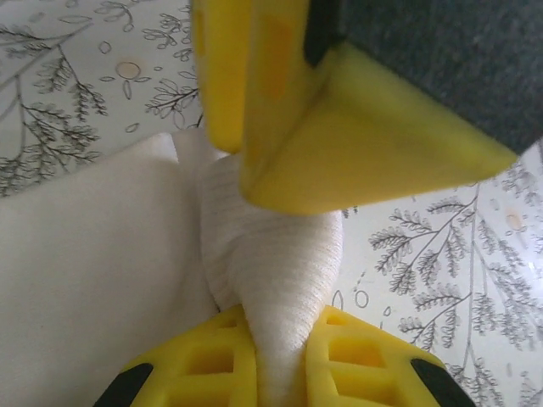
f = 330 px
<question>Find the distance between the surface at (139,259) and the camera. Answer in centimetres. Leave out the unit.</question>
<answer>10.1</answer>
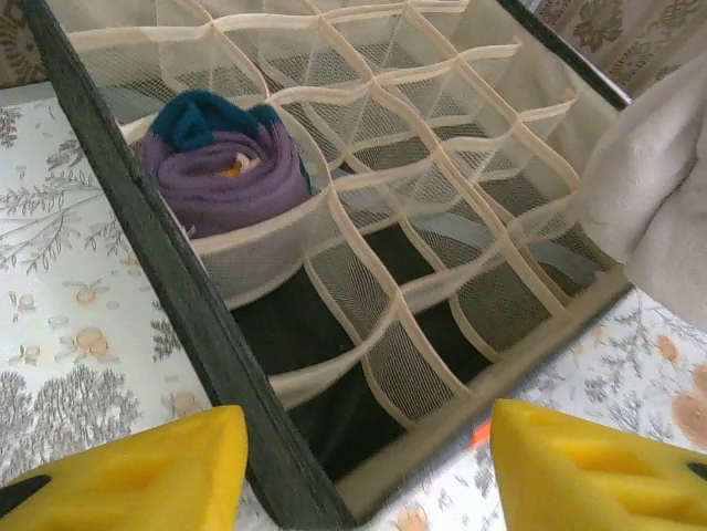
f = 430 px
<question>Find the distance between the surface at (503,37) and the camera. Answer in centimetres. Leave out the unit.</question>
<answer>33.6</answer>
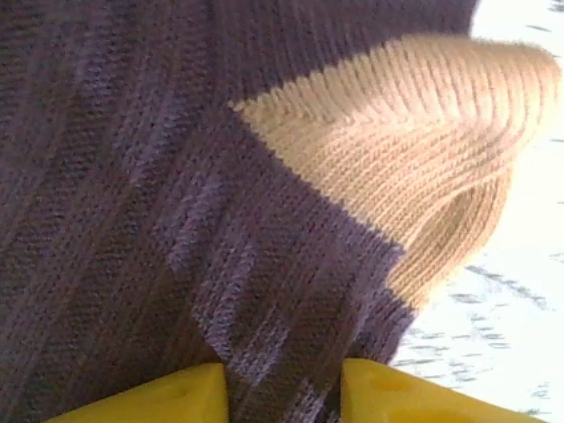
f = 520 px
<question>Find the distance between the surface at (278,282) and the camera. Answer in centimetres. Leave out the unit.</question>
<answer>8.4</answer>
